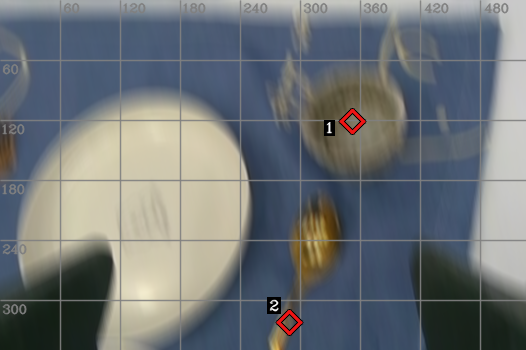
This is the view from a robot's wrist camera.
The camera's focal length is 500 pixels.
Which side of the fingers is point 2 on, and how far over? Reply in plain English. Taken left-right from the claw, point 2 is located 0.015 meters to the right.
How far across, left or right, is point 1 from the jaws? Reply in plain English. For the fingers to line up with point 1, the hand should shift 0.064 meters to the right.
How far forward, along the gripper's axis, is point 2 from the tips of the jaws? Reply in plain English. The along-axis distance from the fingertips to point 2 works out to 0.070 meters.
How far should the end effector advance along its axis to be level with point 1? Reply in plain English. In the pointing direction, the distance still to close between the jaws and point 1 is 0.202 meters.
